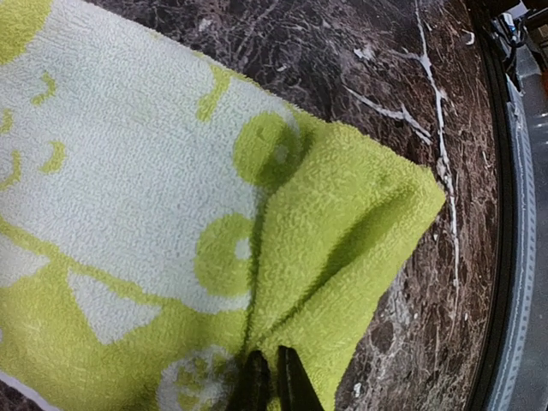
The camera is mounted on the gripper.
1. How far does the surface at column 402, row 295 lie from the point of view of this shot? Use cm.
Looks like 13.5 centimeters.
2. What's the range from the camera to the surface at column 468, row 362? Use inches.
6.3 inches from the camera.
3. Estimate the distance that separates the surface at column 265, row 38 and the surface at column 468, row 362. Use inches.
Straight line: 9.8 inches.
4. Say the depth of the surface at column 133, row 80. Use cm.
Roughly 8.3 centimeters from the viewpoint.
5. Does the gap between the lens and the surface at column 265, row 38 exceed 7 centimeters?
Yes.
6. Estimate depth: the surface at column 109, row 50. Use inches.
Roughly 3.1 inches.
